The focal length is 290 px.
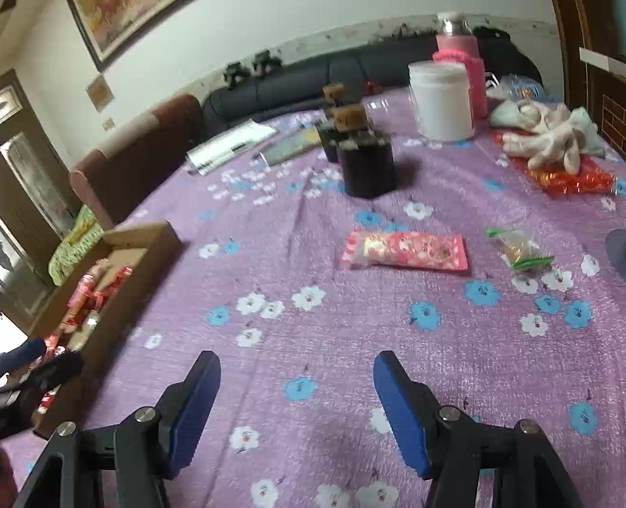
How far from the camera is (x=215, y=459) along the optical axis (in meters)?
0.141

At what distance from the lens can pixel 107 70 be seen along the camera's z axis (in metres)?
1.542

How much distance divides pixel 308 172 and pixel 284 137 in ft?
0.666

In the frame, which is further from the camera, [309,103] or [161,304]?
[309,103]

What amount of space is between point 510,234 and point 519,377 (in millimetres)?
110

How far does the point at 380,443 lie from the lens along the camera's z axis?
0.129 meters

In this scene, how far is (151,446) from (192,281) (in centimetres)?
24.5

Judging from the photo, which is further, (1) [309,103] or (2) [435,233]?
(1) [309,103]

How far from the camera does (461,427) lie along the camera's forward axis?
63mm

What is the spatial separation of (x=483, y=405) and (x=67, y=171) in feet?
12.462

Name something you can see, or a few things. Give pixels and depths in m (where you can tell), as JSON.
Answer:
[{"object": "small green-ended candy", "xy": [519, 249], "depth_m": 0.172}, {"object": "shallow cardboard tray", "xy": [143, 238], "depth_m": 0.367}, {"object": "pink snack packet", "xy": [405, 249], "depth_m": 0.208}, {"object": "white tub", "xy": [441, 97], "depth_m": 0.309}, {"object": "pink flask", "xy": [459, 50]}]

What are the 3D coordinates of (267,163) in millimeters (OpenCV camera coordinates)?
(-75, -152, 465)

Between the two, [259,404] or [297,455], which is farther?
[259,404]

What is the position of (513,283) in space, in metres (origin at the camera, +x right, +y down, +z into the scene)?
(0.146, 0.018, 0.173)

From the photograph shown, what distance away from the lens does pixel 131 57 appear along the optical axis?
1.465 m

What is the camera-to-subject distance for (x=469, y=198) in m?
0.244

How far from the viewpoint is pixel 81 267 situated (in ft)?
1.211

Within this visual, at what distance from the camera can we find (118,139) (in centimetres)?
117.8
